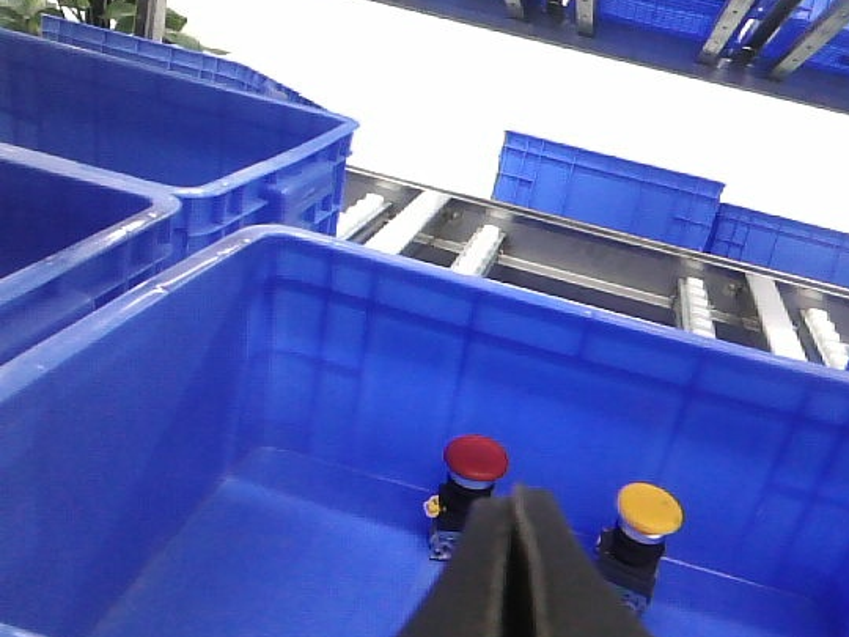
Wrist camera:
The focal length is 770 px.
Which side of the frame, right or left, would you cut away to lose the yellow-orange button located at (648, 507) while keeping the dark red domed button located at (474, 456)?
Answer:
right
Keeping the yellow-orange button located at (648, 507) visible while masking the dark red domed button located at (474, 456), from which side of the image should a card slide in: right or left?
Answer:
left
